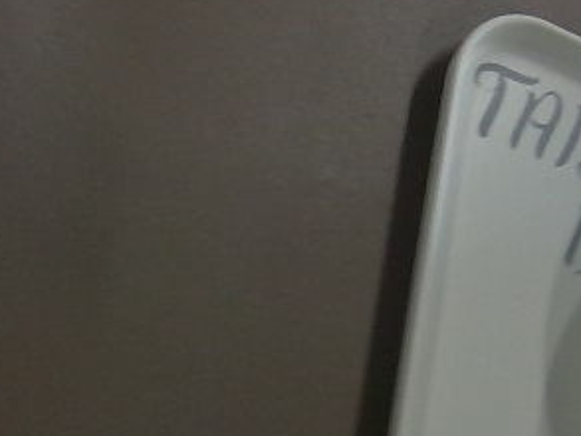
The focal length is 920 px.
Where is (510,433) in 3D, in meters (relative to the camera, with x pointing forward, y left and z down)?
(0.312, -0.076, 0.074)

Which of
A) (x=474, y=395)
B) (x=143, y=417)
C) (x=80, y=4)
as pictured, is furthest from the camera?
(x=474, y=395)

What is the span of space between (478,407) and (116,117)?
0.153 meters

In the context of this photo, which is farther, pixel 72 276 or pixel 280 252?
pixel 280 252

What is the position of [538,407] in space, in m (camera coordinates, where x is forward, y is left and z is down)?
(0.319, -0.087, 0.066)

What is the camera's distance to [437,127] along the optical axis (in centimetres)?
32.8

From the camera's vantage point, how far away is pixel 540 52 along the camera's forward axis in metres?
0.349

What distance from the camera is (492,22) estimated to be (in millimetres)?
337

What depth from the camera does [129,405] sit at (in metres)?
0.268

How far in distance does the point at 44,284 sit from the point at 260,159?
0.079 meters

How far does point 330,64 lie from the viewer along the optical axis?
12.49 inches

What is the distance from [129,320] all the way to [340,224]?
77 mm

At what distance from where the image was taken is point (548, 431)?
31.8 cm

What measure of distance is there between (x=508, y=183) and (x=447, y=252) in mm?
39

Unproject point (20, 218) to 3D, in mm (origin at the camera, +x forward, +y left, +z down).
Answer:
(269, 78, 0)

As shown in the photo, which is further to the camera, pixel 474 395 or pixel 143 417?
pixel 474 395

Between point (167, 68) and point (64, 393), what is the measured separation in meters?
0.106

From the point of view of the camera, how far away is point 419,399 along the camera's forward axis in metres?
0.301

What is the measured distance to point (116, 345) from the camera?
0.270 metres

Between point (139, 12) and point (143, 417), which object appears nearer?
point (143, 417)

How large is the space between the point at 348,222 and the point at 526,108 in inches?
3.54

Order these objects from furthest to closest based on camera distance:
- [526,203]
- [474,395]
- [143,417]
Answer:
[526,203] > [474,395] > [143,417]

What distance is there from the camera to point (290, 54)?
12.30 inches
